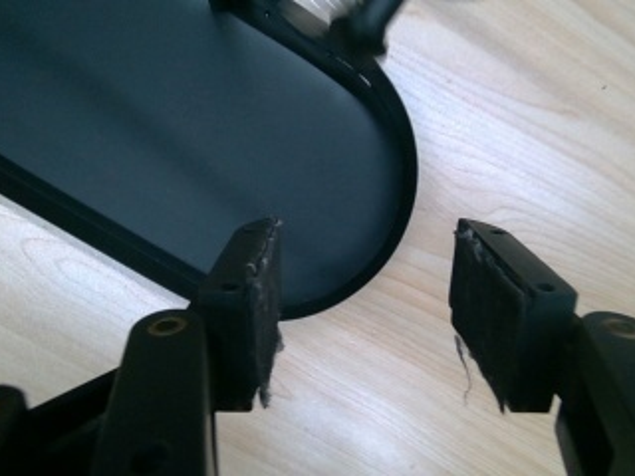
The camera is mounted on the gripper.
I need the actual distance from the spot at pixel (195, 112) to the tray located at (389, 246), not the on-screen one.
Roughly 133 millimeters in a straight line.

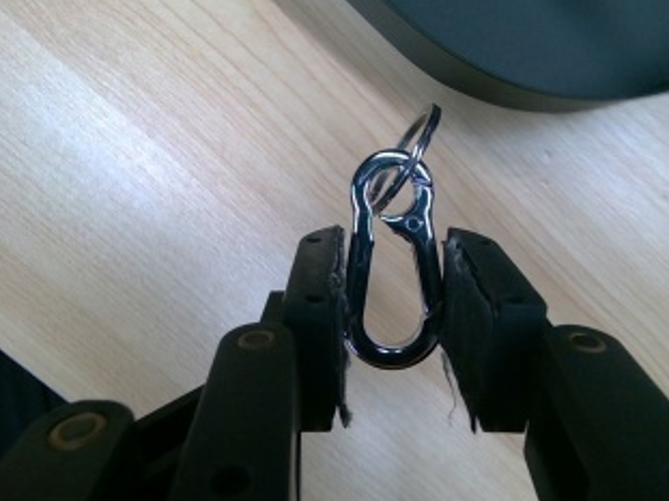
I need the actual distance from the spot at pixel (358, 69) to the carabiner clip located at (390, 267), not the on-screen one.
Roughly 64 millimeters in a straight line.

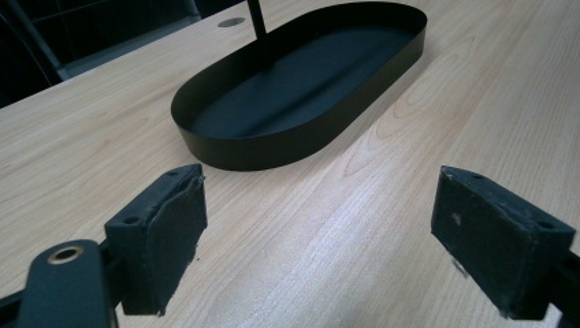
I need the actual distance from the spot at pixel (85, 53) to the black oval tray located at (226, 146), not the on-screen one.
Roughly 1932 millimeters in a straight line.

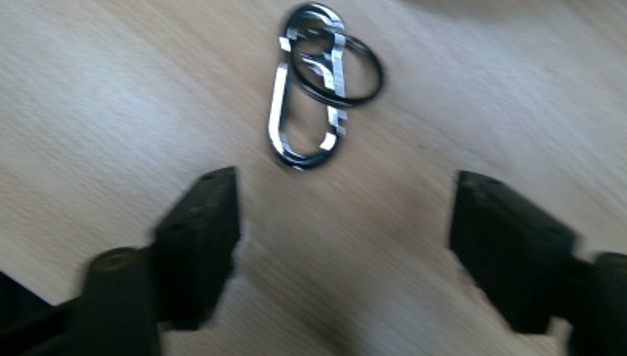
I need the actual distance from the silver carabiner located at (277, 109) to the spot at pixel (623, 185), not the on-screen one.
Roughly 119 millimeters in a straight line.

